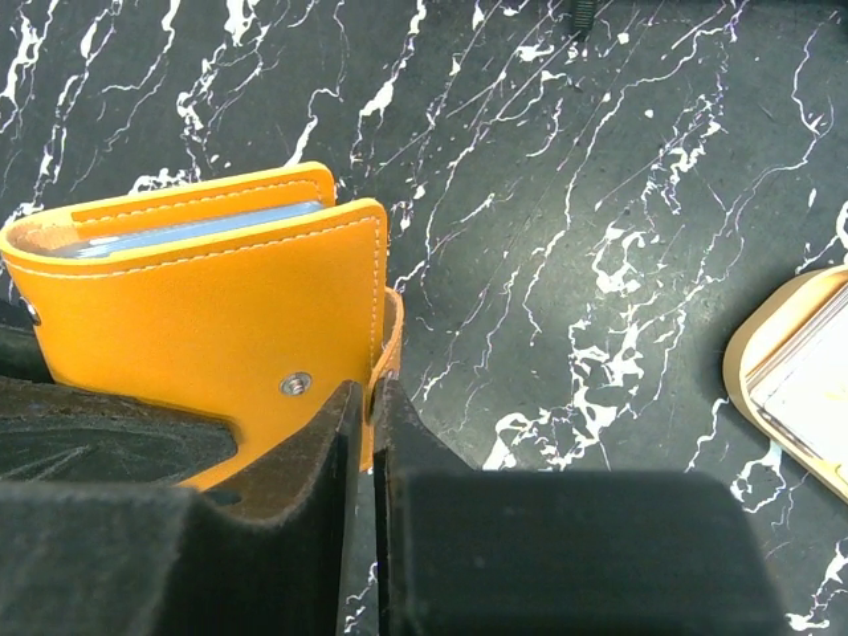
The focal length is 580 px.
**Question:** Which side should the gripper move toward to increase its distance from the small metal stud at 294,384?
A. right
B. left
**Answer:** A

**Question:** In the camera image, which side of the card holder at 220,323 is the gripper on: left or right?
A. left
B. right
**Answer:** B

